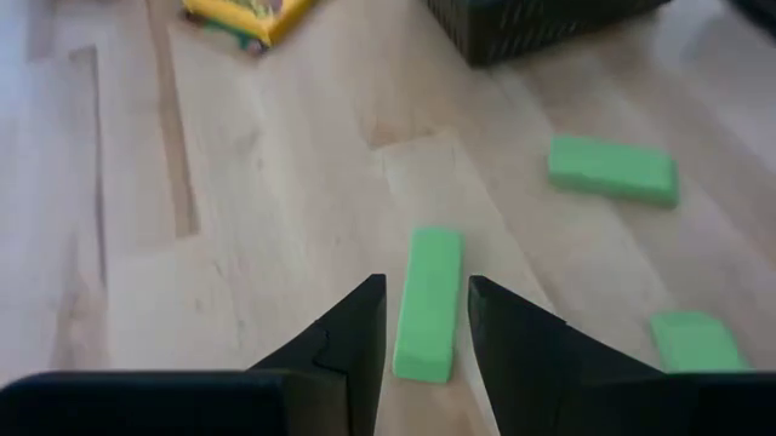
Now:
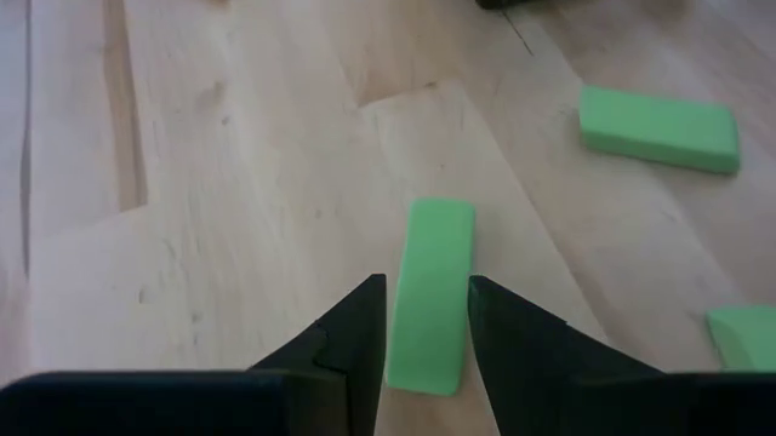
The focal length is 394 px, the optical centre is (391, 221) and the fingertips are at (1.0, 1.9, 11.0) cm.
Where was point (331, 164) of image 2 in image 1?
[347, 200]
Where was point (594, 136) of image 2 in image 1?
[561, 175]
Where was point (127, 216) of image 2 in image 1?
[183, 242]
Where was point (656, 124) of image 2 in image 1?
[610, 166]
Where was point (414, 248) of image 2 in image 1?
[414, 270]
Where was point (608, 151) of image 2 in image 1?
[573, 188]
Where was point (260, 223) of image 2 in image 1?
[290, 248]
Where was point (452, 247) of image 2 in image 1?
[445, 268]
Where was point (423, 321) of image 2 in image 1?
[422, 326]
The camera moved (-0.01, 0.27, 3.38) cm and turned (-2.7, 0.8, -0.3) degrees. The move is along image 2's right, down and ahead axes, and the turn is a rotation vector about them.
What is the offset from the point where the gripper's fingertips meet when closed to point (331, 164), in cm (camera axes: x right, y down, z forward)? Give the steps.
Same point in image 1: (347, 200)
Lens distortion: small
Corrected for the turn = (347, 200) rotated by (2.7, -0.8, 0.3) degrees = (341, 181)
Disparity in y = 181 - 164 = 17 px
Pixels from centre = 181 - 221 = -40 px
Depth = (focal length × move down - pixels from centre × move ahead) / disparity = (394 × 0.27 - (-40) × 3.38) / 17 = (106.38 - (-135.2)) / 17 = 241.58 / 17 = 14.2 cm
Right of the camera = (x - centre x) × depth / focal length = (331 - 391) × 14.2 / 394 = -2.2 cm
Down from the camera = (y - centre y) × depth / focal length = (164 - 221) × 14.2 / 394 = -2.1 cm
Offset = (right, down, depth) - fingertips = (-2.2, -2.1, 14.2) - (1.0, 1.9, 11.0) = (-3.2, -4.0, 3.2) cm
Between the fingers? no
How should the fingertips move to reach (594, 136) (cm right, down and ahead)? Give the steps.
Same point in image 1: (561, 175)
Lens distortion: small
Corrected for the turn = (561, 175) rotated by (2.7, -0.8, 0.3) degrees = (556, 157)
Disparity in x = 556 - 594 = -38 px
Pixels from centre = 556 - 391 = 165 px
Depth = (focal length × move right - pixels from centre × move ahead) / disparity = (394 × (-0.01) - 165 × 3.38) / (-38) = (-3.94 - 557.7) / (-38) = -561.64 / (-38) = 14.8 cm
Right of the camera = (x - centre x) × depth / focal length = (594 - 391) × 14.8 / 394 = 7.6 cm
Down from the camera = (y - centre y) × depth / focal length = (136 - 221) × 14.8 / 394 = -3.2 cm
Offset = (right, down, depth) - fingertips = (7.6, -3.2, 14.8) - (1.0, 1.9, 11.0) = (6.6, -5.1, 3.8) cm
Between the fingers? no
